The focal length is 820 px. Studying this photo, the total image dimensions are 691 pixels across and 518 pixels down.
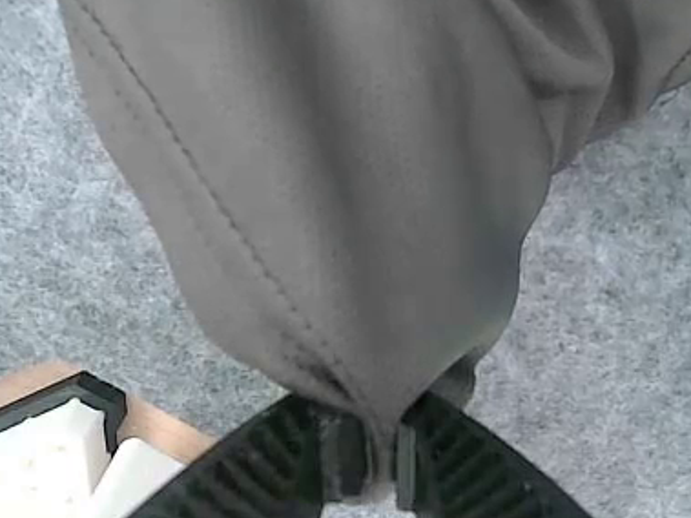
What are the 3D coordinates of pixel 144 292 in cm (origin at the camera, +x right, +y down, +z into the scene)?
(-5.4, 0.9, 22.9)

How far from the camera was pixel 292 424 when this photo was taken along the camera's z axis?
0.121m

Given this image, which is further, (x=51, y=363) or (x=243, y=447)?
(x=51, y=363)

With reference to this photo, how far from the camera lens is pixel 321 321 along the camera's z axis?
0.421 ft

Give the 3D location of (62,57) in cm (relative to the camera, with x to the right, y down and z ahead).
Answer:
(-6.6, -4.7, 20.3)

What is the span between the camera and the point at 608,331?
0.720 ft

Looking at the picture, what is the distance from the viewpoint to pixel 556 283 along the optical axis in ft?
0.705

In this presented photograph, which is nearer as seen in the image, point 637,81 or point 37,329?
point 637,81

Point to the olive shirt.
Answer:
[325, 157]

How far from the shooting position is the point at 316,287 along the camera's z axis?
0.129 meters

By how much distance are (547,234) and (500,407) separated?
5.5 cm

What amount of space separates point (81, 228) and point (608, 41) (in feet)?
0.458

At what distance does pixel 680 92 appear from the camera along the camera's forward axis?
7.50 inches

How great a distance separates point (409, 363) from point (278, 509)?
40 mm

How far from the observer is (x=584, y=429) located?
23.4cm

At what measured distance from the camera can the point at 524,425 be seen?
0.772 ft

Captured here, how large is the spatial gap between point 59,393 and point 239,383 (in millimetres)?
52

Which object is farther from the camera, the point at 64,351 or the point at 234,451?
the point at 64,351
